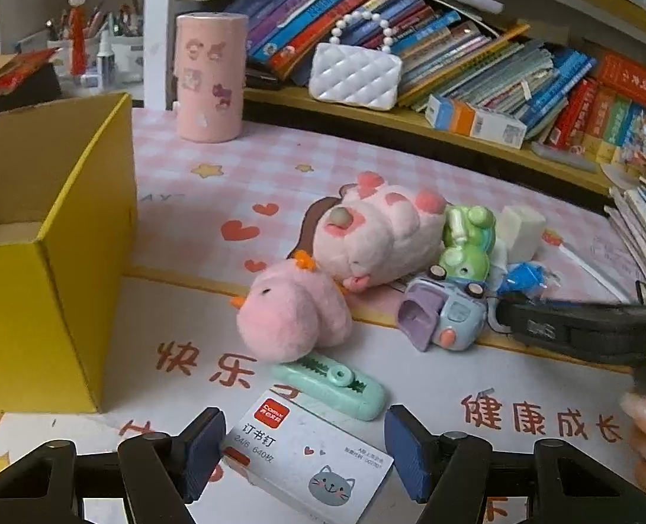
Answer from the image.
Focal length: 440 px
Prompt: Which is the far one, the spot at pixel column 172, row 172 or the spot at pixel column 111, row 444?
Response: The spot at pixel column 172, row 172, I'd say.

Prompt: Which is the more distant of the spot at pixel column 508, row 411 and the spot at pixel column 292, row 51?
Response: That's the spot at pixel column 292, row 51.

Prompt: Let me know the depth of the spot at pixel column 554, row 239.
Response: Somewhere near 19.2in.

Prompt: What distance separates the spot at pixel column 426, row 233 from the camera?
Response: I'd estimate 12.9in.

